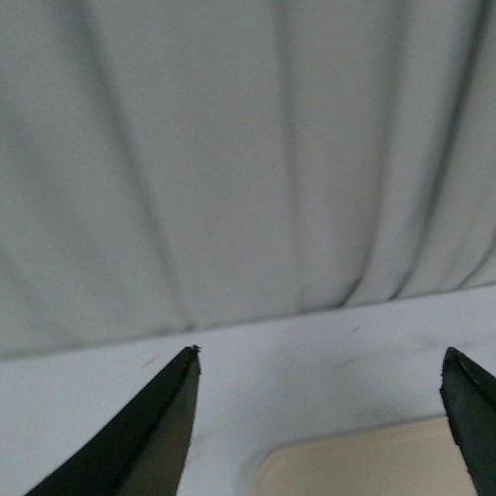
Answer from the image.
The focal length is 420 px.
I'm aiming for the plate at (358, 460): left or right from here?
That's right.
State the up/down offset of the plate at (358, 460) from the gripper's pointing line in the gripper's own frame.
Around 9.9 in down, I think.
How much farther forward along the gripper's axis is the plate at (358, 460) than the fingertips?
Roughly 5.4 in.
